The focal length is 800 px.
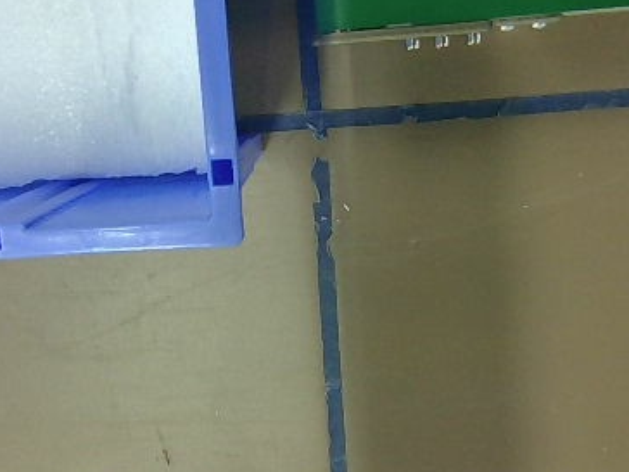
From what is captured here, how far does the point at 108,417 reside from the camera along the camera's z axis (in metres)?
0.482

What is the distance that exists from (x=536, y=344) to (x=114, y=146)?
265 mm

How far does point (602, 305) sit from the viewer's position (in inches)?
18.45

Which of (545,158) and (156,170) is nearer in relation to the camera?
(156,170)

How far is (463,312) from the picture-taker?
469 mm

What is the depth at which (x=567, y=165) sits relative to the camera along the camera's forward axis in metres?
0.453

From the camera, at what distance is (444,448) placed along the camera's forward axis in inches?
19.12

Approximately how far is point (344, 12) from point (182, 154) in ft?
0.378

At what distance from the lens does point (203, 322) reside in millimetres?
470

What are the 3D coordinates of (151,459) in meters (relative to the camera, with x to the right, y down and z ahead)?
(-0.099, 0.135, 0.487)

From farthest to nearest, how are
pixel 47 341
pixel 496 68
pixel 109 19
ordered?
pixel 47 341, pixel 496 68, pixel 109 19

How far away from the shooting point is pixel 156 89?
1.348 feet

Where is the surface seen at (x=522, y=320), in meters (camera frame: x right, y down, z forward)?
(0.121, 0.049, 0.470)

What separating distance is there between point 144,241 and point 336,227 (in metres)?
0.162

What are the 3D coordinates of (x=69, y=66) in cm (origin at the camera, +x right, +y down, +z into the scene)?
(-12.6, -8.7, 40.9)

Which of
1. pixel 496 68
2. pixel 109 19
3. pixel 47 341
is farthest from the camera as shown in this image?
pixel 47 341

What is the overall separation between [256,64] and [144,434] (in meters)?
0.230

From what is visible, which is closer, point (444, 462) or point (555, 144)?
point (555, 144)

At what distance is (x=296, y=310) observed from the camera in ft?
1.538

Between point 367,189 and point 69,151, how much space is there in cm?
16.3

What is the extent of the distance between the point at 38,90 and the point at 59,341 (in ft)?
0.494

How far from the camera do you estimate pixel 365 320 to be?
470 mm

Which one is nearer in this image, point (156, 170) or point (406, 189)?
point (156, 170)
